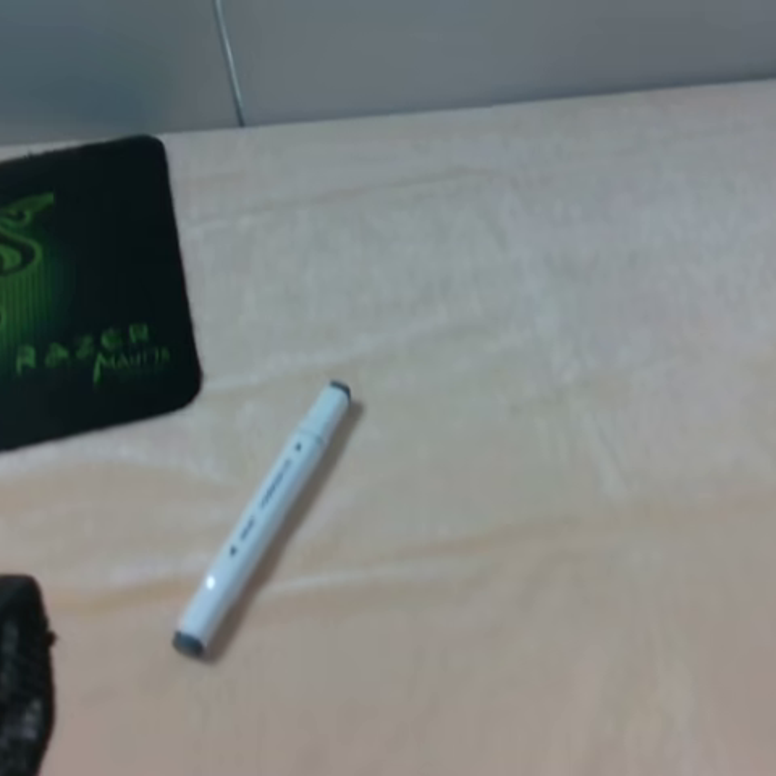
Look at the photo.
Edge to edge, how wide is the pen?
Answer: 0.7 inches
Let me know the length of the pen.
Answer: 5.8 inches
What depth does the camera see the pen at?
Answer: 16.3 inches
